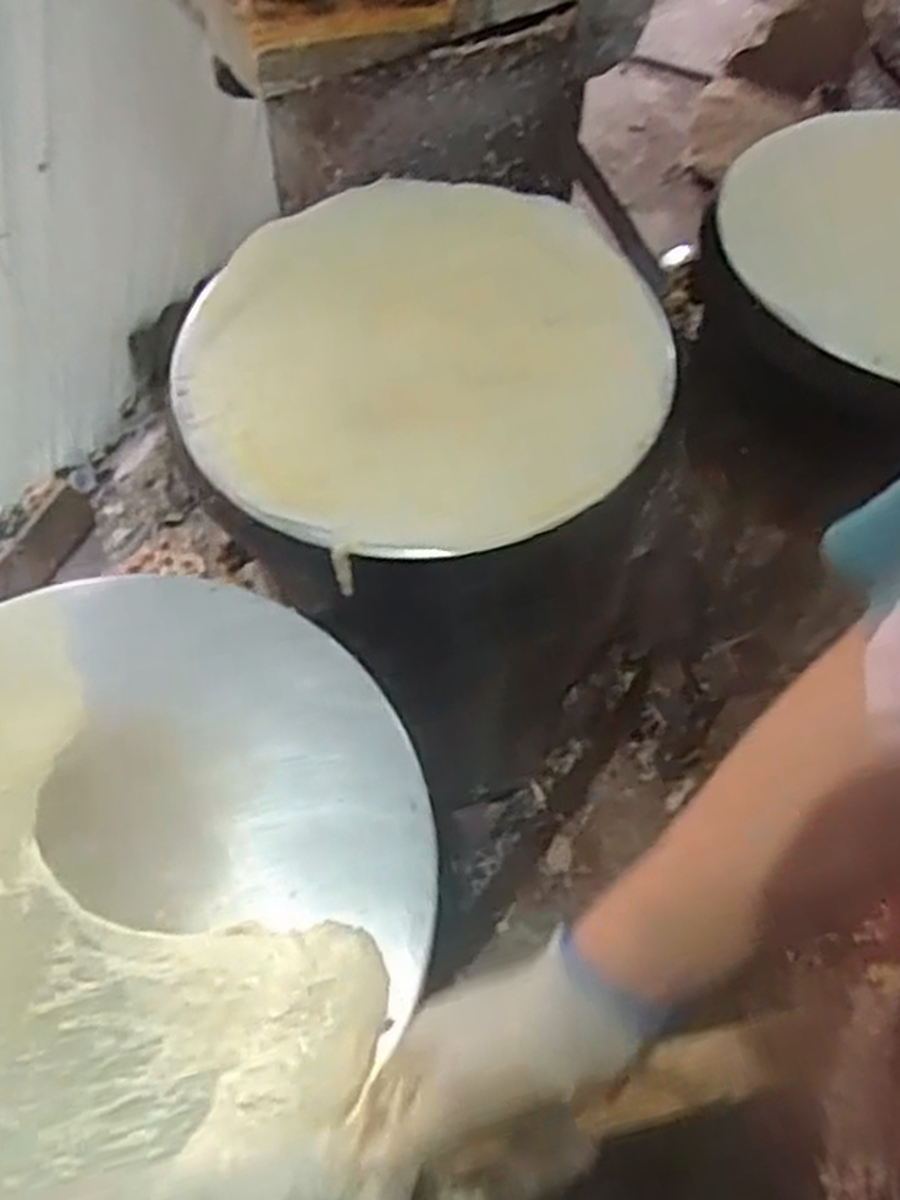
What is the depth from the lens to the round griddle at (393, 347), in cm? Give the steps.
Edges: (171, 369), (678, 369)
Physical size across the line of sight ≈ 40.2 cm
Apparent size = 678 − 171 = 507 px
Focal length ≈ 1040 px
Distance from the camera = focal length × physical size ÷ apparent size = 1040 × 40.2 ÷ 507 = 82.5 cm
